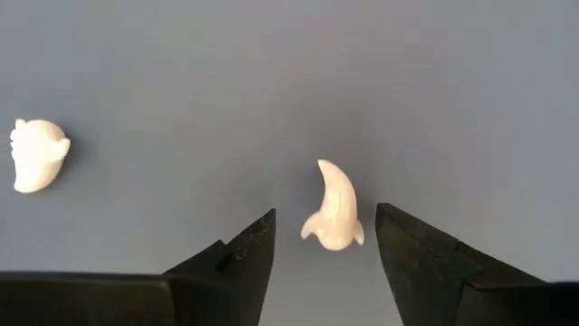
Prompt: Please compare the spot at (245, 311) and the spot at (25, 46) and say which is nearer to the camera.
Response: The spot at (245, 311)

Prompt: Estimate how far from the lens the spot at (147, 119) is.
Response: Roughly 4.6 inches

Prompt: what's the real distance the spot at (25, 46) to the spot at (564, 112)
Response: Roughly 8.5 inches

Prompt: what's the real distance the spot at (530, 122) to the spot at (298, 249)
Response: Roughly 4.2 inches

